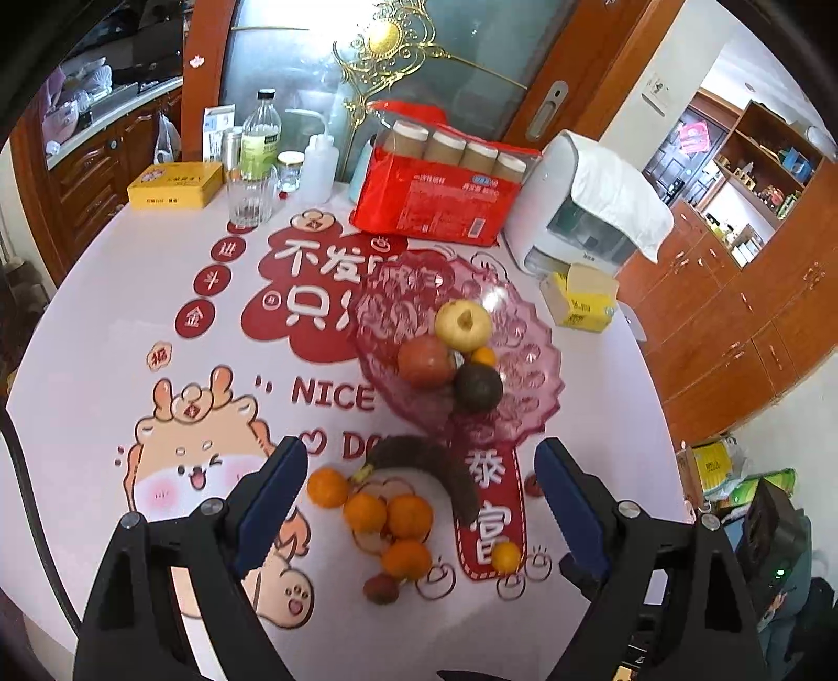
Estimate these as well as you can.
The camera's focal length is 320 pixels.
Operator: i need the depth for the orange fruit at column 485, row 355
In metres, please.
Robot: 0.407 m
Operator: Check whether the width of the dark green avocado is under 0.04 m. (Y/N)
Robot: N
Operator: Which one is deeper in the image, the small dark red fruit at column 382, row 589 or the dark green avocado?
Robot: The dark green avocado
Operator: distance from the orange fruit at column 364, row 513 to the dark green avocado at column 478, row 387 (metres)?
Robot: 0.175 m
